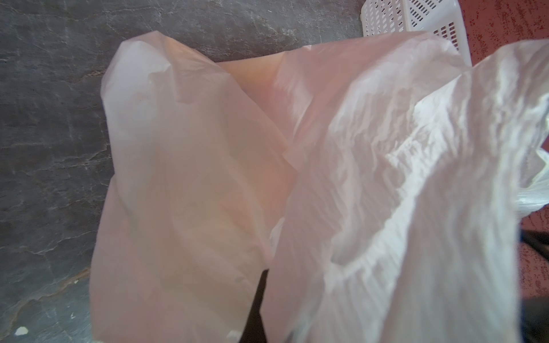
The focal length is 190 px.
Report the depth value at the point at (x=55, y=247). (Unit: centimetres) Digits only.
15.7
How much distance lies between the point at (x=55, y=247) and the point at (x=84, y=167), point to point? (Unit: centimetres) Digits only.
6.4
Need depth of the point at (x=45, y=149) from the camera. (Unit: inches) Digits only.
6.4
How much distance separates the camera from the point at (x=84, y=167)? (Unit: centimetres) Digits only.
17.3
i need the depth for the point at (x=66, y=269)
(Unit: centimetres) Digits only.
15.9
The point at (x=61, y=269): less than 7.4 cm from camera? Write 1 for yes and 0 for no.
0
